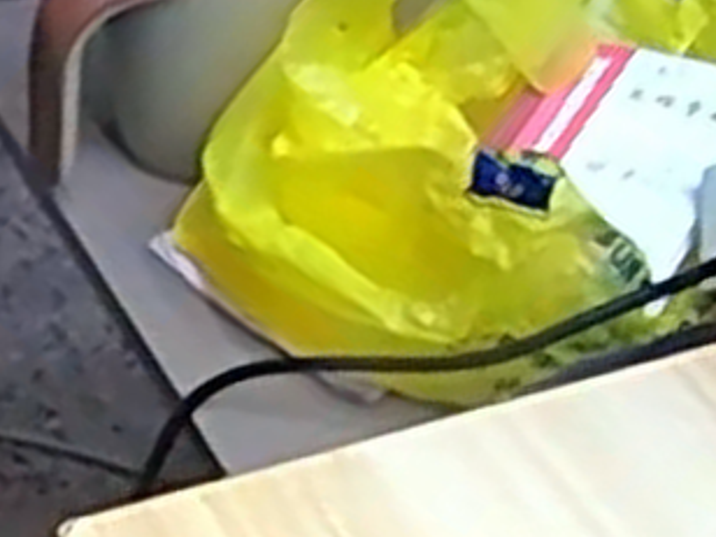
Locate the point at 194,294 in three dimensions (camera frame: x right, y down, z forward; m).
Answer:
(-0.068, 0.011, 0.769)

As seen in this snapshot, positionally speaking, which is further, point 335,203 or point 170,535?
point 335,203

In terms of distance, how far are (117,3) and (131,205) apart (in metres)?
0.097

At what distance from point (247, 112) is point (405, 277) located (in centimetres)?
10.1

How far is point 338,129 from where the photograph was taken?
72.3cm

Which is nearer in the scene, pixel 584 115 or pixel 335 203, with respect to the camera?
pixel 335 203

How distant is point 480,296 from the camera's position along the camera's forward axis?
0.663 meters

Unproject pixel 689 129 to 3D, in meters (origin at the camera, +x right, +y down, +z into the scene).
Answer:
(0.140, -0.059, 0.774)

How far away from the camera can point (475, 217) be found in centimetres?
66.1

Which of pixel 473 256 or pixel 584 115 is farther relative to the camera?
pixel 584 115

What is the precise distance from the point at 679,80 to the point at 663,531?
376 millimetres

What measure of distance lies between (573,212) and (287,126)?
0.131m

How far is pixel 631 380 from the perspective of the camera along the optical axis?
0.478 metres

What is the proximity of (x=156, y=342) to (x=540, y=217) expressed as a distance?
0.610ft

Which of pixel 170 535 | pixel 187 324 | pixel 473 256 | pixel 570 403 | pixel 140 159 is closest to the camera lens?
pixel 170 535

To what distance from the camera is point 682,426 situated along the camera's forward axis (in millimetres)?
466

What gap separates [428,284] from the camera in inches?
26.68

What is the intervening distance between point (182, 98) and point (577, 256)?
21.7 cm

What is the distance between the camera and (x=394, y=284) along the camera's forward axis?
27.02 inches

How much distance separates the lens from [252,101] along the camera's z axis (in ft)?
2.398

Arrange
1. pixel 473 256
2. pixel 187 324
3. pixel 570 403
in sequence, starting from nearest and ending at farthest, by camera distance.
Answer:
pixel 570 403
pixel 473 256
pixel 187 324

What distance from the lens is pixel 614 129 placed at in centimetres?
78.6

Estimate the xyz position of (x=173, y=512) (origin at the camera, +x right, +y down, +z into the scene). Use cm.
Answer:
(-4.2, 5.6, 42.2)
